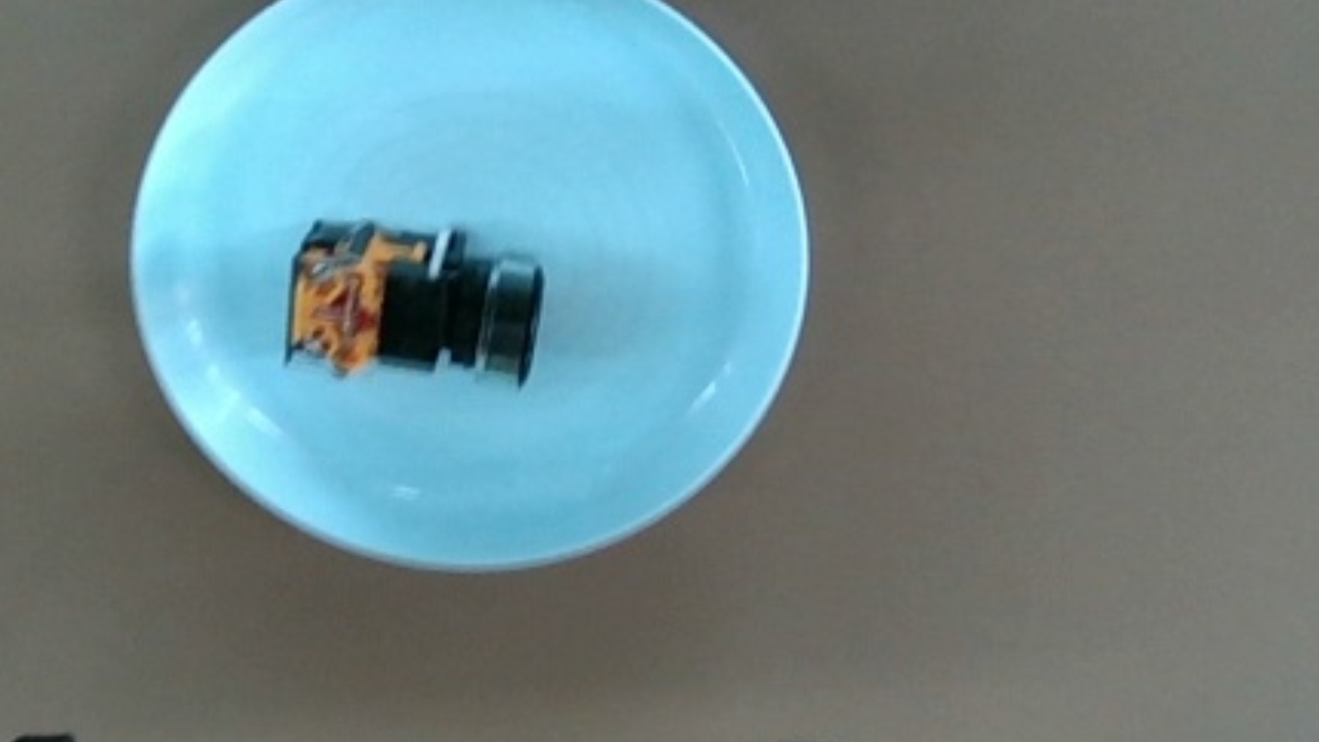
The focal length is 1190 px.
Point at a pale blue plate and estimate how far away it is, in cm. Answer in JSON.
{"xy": [504, 93], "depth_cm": 31.5}
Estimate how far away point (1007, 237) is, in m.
0.34
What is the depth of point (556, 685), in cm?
40.9
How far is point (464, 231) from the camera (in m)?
0.33
